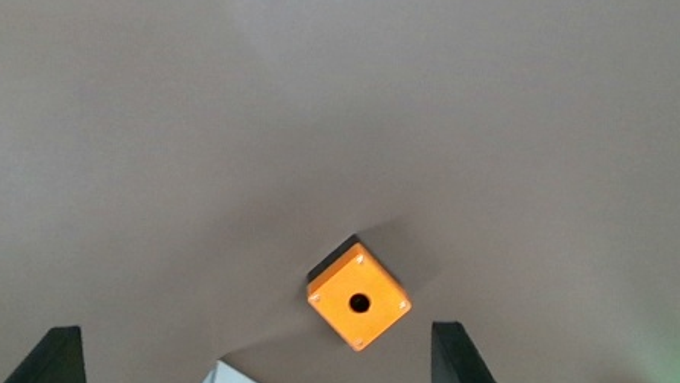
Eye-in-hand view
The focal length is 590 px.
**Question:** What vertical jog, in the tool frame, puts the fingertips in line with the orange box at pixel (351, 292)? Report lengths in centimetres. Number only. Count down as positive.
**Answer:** 15.8

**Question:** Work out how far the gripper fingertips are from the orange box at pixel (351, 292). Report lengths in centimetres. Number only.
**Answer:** 43.7

